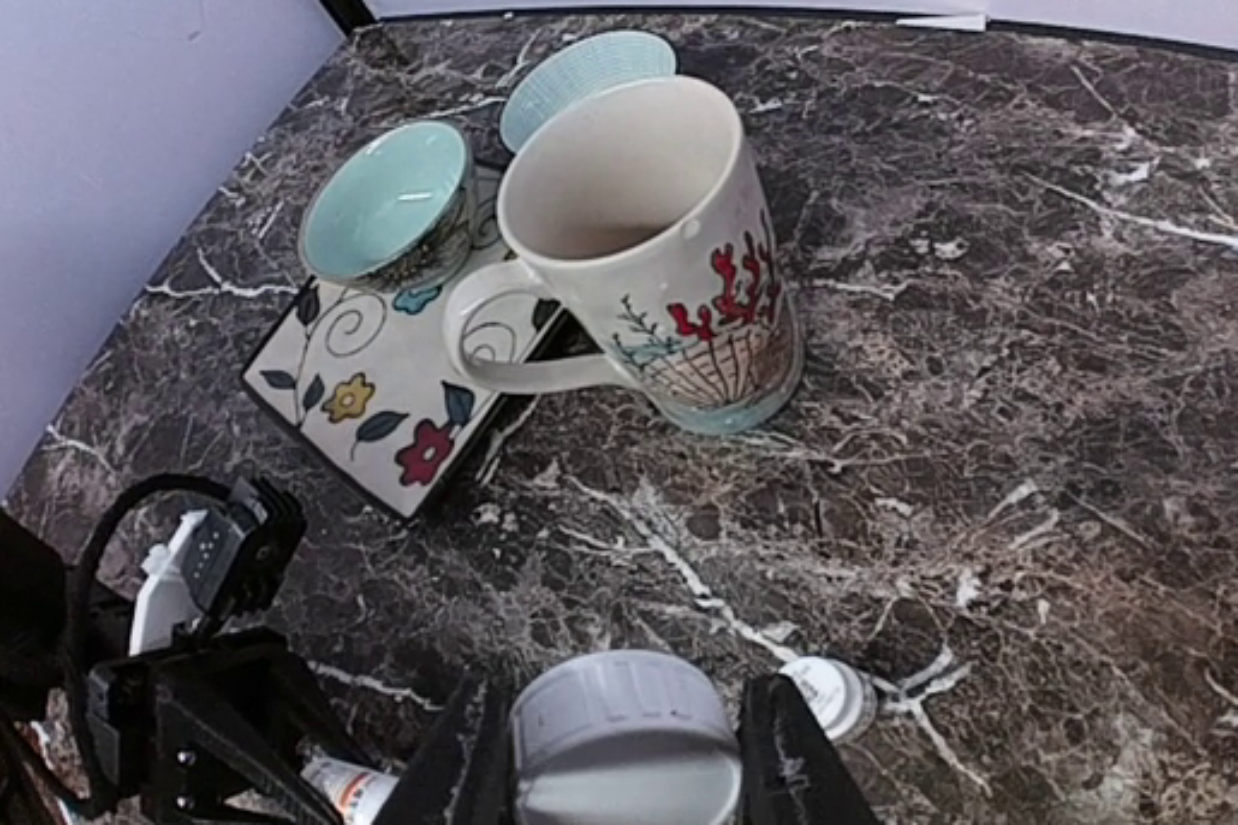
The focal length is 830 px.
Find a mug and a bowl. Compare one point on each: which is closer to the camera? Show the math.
Mug: pixel (631, 210), depth ≈ 34.5 cm
Bowl: pixel (364, 220), depth ≈ 49.3 cm
Depths: 34.5 < 49.3
Closer: mug
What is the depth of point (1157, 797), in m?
0.205
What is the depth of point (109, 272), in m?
0.693
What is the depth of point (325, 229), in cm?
47.7
